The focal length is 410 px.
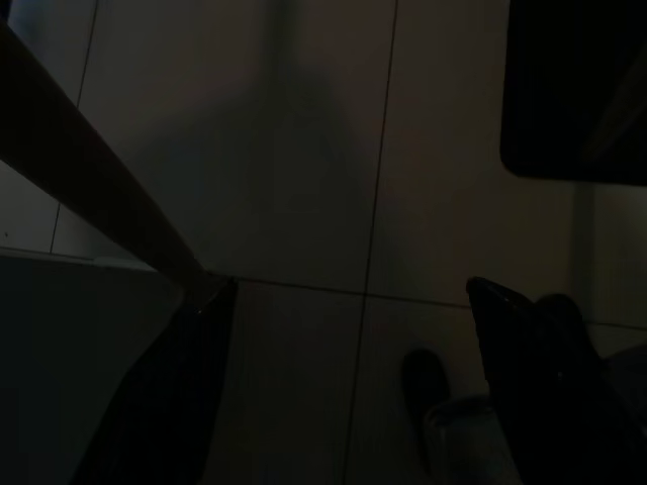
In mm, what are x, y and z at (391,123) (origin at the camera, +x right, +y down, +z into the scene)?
(114, -201, 678)

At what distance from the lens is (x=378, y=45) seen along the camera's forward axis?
69.0 centimetres

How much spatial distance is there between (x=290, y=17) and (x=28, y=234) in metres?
0.594

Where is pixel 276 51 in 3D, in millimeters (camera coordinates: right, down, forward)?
(-83, -342, 714)

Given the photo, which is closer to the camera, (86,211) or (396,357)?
(86,211)

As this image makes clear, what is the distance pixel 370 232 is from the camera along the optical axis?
665mm

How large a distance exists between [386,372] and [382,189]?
0.968 ft

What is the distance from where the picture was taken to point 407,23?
689 millimetres

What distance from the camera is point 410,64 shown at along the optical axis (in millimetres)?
682

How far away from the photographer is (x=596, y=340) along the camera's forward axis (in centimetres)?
61.6

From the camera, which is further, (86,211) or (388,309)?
(388,309)

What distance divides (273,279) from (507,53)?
542mm

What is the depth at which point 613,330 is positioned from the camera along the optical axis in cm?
61.5

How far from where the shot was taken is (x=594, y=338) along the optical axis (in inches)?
24.29

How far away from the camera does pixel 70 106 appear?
207 mm

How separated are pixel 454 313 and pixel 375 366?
0.150m

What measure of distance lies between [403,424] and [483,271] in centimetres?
27.2

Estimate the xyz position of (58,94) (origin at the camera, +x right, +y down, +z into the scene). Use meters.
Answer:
(-0.131, -0.073, 0.197)

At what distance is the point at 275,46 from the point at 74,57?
384 millimetres

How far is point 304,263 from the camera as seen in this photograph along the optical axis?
2.202ft
